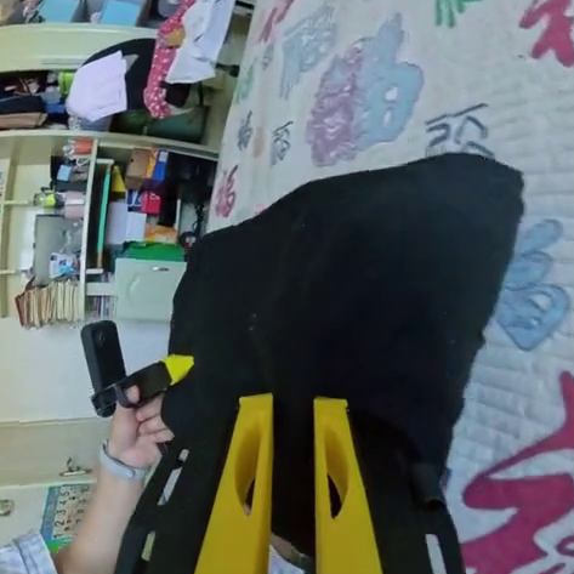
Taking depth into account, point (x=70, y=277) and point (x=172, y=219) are 971 mm apart.
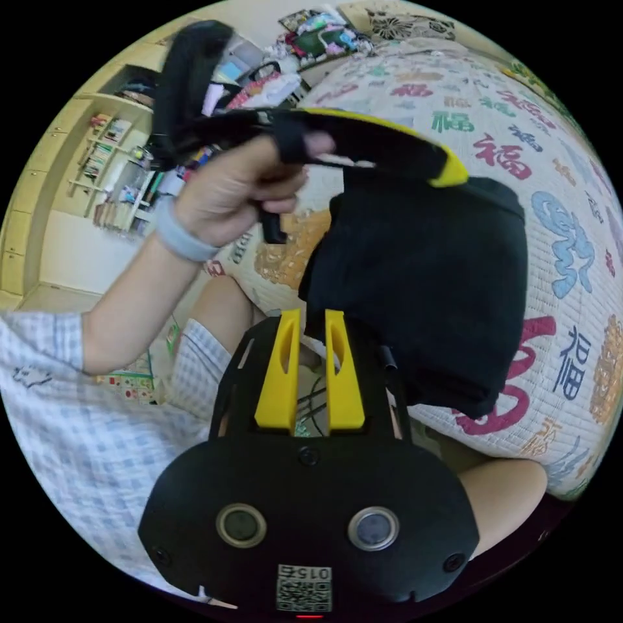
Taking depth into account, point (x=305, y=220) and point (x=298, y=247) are 64 mm apart.
